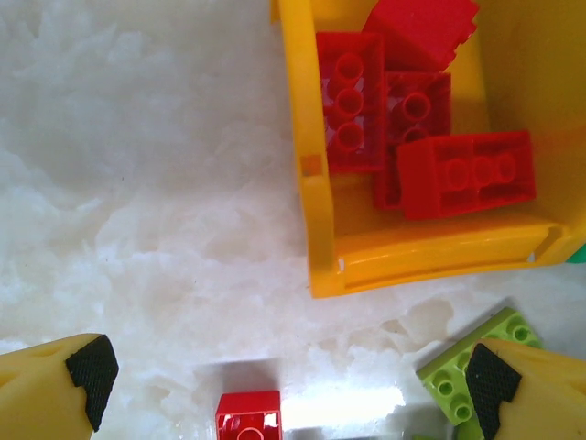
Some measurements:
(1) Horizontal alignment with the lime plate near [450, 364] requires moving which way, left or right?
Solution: right
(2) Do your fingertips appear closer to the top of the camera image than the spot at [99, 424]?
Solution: yes
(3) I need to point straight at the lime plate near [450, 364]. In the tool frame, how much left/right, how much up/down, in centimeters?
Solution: 8.5 centimeters right, 7.8 centimeters down
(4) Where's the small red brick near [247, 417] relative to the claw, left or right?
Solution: left
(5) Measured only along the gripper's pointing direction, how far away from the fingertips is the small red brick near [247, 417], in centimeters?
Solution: approx. 4.6 centimeters
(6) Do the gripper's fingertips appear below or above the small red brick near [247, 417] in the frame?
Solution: above
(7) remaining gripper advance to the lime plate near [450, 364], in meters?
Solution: approx. 0.069 meters
